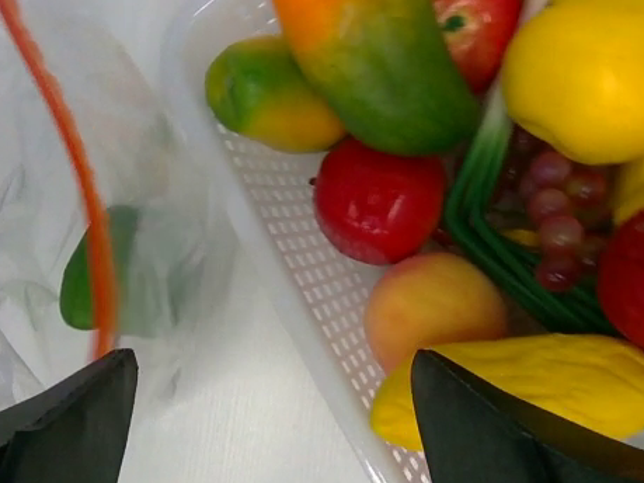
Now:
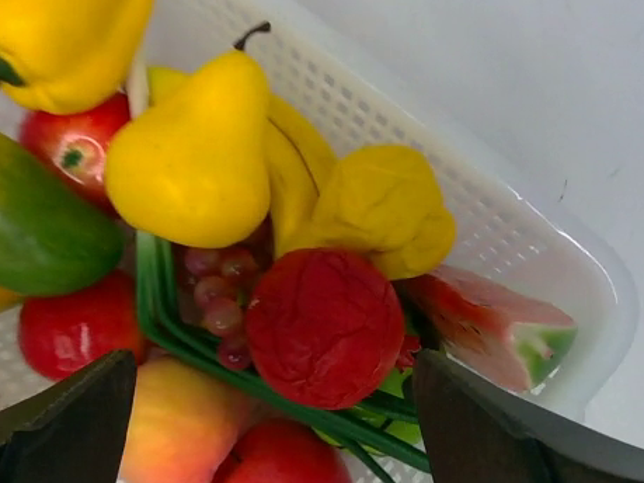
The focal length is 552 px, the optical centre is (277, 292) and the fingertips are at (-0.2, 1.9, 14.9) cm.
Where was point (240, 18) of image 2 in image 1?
out of view
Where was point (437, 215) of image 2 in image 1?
out of view
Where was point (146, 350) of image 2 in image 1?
[425, 240]
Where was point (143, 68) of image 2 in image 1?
out of view
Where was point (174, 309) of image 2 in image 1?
[484, 209]
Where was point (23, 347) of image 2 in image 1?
[317, 195]
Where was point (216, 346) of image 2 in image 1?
[527, 260]
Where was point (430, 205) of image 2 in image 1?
out of view
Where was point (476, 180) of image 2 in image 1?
out of view
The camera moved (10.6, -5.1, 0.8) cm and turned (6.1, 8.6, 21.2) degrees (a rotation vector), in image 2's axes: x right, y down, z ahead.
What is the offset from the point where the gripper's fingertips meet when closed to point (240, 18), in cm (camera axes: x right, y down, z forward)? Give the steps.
Same point in image 1: out of view, so can't triangulate
Estimated depth: about 26.5 cm
Right of the camera = (x - centre x) * depth / focal length = (240 - 277) * 26.5 / 552 = -1.8 cm
Down from the camera = (y - centre y) * depth / focal length = (18 - 292) * 26.5 / 552 = -13.2 cm
From the fingertips = (right, down, depth) - fingertips = (-1.8, -13.2, 26.5) - (-0.2, 1.9, 14.9) = (-1.6, -15.1, 11.6) cm
Between the fingers? no
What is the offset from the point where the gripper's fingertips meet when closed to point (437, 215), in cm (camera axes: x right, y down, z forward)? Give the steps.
Same point in image 1: out of view, so can't triangulate
Estimated depth: about 23.6 cm
Right of the camera = (x - centre x) * depth / focal length = (437 - 277) * 23.6 / 552 = 6.8 cm
Down from the camera = (y - centre y) * depth / focal length = (215 - 292) * 23.6 / 552 = -3.3 cm
From the fingertips = (right, down, depth) - fingertips = (6.8, -3.3, 23.6) - (-0.2, 1.9, 14.9) = (7.0, -5.2, 8.7) cm
Between the fingers? no
